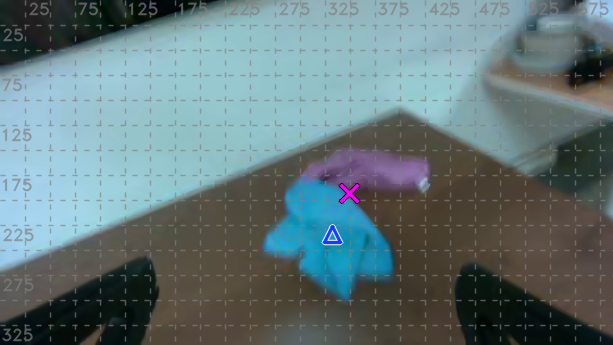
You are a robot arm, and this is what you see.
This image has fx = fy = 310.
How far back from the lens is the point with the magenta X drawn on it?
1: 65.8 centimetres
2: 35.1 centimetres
1
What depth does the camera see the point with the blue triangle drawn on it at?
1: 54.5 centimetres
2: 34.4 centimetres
1
